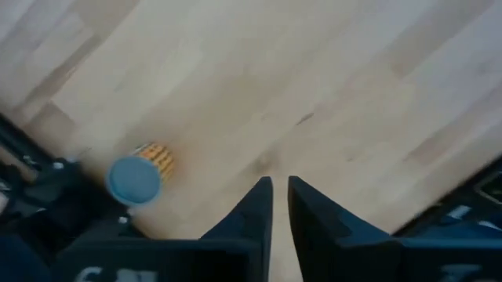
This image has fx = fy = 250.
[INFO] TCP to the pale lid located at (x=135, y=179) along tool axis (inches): 6.6
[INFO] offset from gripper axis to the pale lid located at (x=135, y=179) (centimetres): 14.9 left, 8.6 down
